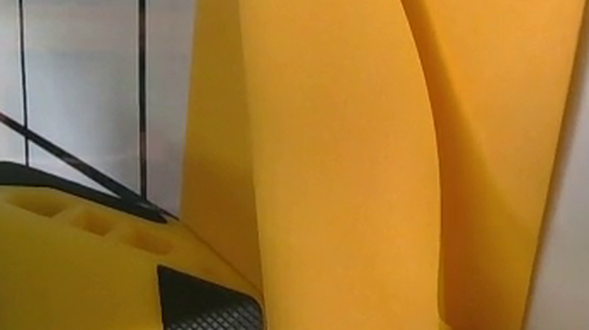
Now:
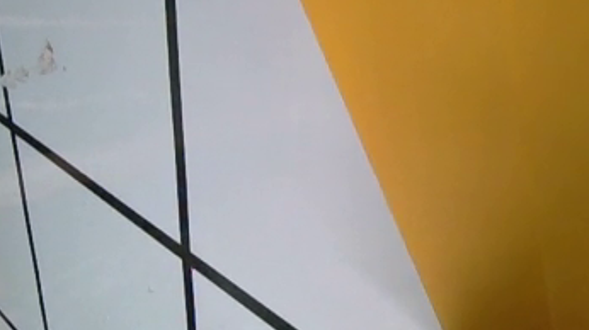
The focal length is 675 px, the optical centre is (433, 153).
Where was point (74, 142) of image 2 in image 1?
out of view
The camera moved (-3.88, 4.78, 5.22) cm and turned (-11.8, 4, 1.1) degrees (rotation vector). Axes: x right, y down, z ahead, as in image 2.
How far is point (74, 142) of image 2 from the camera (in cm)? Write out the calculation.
Same point in image 1: out of view, so can't triangulate
Estimated depth ≈ 18.0 cm
